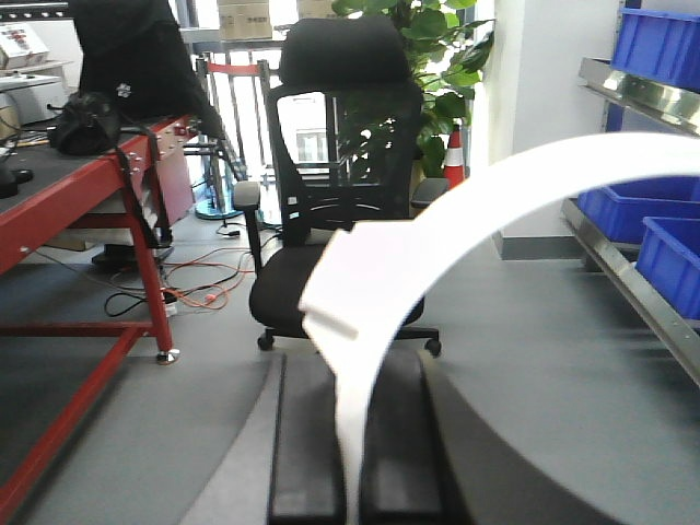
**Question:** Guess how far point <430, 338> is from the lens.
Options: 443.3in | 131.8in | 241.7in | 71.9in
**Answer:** 71.9in

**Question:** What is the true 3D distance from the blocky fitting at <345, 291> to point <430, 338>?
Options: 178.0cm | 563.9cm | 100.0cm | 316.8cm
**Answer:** 178.0cm

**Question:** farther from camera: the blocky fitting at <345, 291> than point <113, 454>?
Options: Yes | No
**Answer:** No

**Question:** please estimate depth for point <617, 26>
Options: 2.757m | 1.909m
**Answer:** 1.909m

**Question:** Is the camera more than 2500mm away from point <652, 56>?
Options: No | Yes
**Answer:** No

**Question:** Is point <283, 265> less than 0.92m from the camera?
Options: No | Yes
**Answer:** No

